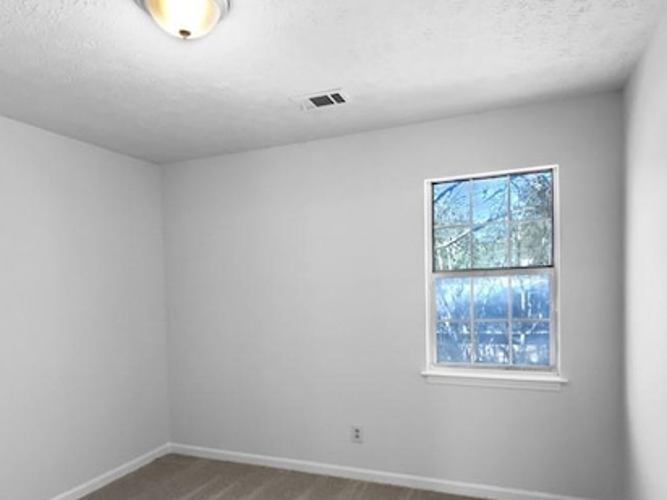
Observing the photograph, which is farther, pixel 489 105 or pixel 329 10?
pixel 489 105

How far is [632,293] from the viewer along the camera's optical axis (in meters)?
2.94

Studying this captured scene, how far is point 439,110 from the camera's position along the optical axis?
3.43 m

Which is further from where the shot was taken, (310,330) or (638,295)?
(310,330)

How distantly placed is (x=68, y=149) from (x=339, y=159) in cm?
203

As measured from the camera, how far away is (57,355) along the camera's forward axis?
127 inches

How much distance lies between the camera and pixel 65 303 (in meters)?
3.33

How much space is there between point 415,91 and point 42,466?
3408 mm

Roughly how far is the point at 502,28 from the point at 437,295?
1.91 m

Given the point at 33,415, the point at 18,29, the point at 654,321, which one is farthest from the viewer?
the point at 33,415

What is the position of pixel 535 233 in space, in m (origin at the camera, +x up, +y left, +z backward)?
(0.11, -1.33, -3.53)

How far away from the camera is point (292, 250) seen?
13.1ft

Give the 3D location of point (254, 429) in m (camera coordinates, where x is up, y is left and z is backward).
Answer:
(-1.51, 0.67, -4.06)

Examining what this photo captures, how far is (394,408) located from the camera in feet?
12.1

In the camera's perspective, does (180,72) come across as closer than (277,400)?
Yes

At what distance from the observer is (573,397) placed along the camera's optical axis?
3.34 m

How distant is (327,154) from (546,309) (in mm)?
1898

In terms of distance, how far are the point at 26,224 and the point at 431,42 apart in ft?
8.84

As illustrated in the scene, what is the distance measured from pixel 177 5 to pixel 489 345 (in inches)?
115

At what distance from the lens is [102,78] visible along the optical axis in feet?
8.19

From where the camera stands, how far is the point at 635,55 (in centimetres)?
271

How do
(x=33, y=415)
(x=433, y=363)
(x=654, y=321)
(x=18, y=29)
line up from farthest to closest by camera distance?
(x=433, y=363), (x=33, y=415), (x=654, y=321), (x=18, y=29)

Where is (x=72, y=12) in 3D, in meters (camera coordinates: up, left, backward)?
(0.95, 1.05, -1.86)
